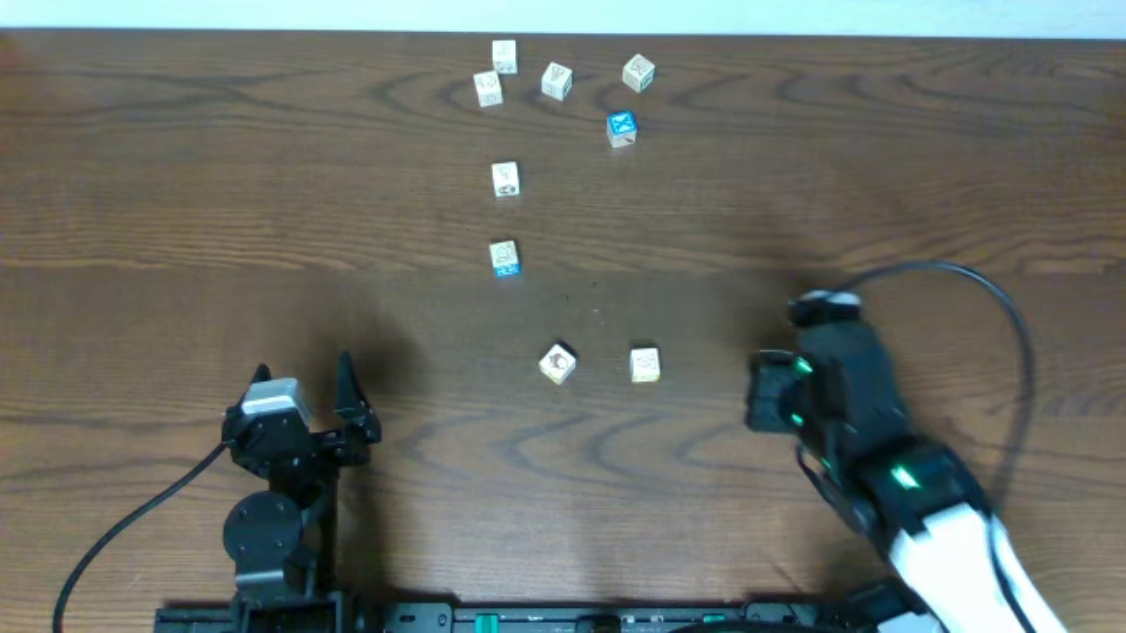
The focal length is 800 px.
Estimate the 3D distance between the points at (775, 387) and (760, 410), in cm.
2.4
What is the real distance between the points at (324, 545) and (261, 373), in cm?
17.6
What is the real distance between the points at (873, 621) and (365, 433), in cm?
47.0
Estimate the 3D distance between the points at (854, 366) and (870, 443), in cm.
6.6
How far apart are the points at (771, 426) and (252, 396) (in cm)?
46.5
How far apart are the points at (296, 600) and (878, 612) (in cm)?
48.3
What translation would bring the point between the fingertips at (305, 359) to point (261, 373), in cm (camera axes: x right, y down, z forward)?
-3.6, 1.2, -1.5
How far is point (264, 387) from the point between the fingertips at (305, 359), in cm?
4.5
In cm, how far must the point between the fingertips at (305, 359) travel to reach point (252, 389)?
5.5
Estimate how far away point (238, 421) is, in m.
0.70
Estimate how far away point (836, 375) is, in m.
0.58
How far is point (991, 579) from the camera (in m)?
0.50
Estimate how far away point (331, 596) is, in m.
0.64
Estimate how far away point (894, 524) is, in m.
0.53
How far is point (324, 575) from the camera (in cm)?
65.8
